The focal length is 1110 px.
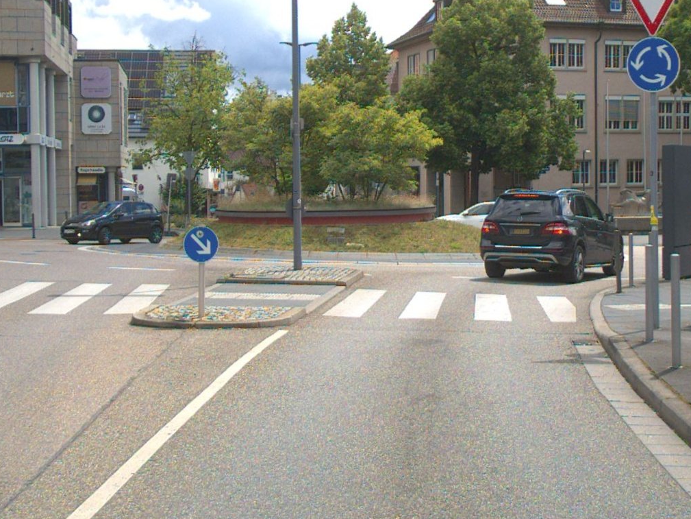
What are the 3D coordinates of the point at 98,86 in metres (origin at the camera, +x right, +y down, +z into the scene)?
(-13.23, -8.89, 59.50)

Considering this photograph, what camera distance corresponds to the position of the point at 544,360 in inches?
427

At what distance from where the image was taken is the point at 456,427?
25.6 feet

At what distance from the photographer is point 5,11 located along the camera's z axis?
4679cm

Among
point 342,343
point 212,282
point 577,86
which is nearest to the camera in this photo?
point 342,343

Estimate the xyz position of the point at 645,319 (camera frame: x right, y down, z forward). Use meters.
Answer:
(3.74, 0.71, 13.70)

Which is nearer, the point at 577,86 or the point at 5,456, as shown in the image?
the point at 5,456

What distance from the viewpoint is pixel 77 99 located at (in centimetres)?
5954

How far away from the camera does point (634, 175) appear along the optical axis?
6882 centimetres

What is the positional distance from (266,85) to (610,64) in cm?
3917

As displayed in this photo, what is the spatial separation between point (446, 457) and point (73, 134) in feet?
177

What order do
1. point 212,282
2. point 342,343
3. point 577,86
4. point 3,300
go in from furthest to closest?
point 577,86, point 212,282, point 3,300, point 342,343

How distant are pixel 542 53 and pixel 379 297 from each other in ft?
139

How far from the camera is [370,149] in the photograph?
32.5 metres

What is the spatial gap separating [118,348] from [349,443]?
4.78m

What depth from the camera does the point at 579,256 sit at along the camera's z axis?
854 inches

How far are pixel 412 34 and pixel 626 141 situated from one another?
1663cm

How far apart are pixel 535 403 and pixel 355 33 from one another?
237 ft

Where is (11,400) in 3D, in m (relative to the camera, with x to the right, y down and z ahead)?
(-2.65, 1.06, 8.94)

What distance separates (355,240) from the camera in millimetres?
30641

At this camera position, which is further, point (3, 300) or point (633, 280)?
point (633, 280)

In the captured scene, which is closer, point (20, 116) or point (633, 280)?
point (633, 280)

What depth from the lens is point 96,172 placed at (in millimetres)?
60018
